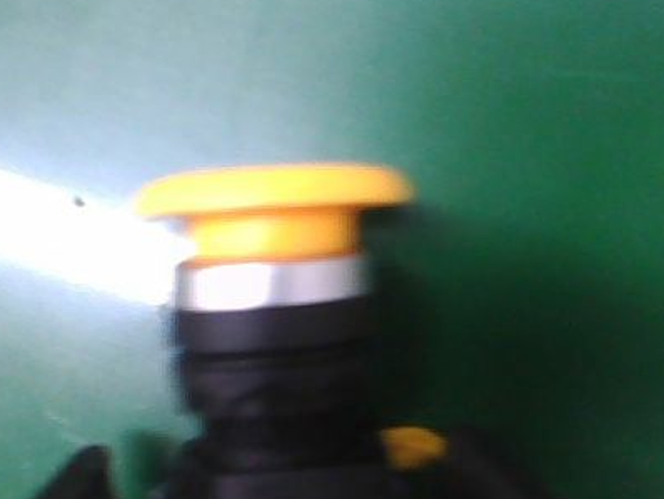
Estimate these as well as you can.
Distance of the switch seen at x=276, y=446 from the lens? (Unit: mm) roughly 102 mm
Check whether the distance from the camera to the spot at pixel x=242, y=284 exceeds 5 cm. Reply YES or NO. YES
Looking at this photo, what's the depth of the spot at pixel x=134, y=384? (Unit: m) roughly 0.134 m
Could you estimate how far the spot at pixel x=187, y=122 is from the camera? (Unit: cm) roughly 13.6 cm
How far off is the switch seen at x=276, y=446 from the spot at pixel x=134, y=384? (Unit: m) roughly 0.042 m
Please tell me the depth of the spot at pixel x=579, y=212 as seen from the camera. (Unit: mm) roughly 138 mm
